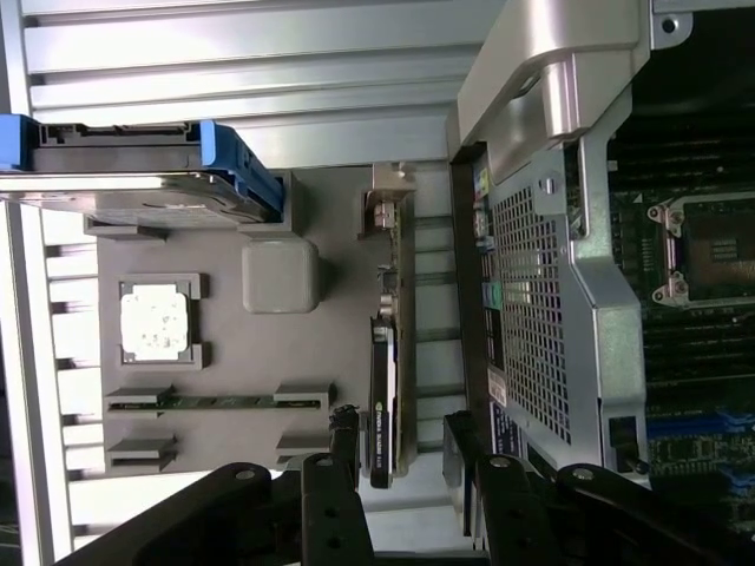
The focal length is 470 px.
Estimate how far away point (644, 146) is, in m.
0.30
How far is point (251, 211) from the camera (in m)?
0.25
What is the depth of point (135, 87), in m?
0.32
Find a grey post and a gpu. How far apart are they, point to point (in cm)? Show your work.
Grey post: at (280, 274), depth ~ 18.1 cm
Gpu: at (385, 354), depth ~ 24.6 cm
Difference across the image ~ 5.8 cm
Depth difference = 24.6 - 18.1 = 6.5 cm
Total distance = sqrt(difference across the image**2 + depth difference**2) = sqrt(5.8**2 + 6.5**2) = 8.7 cm
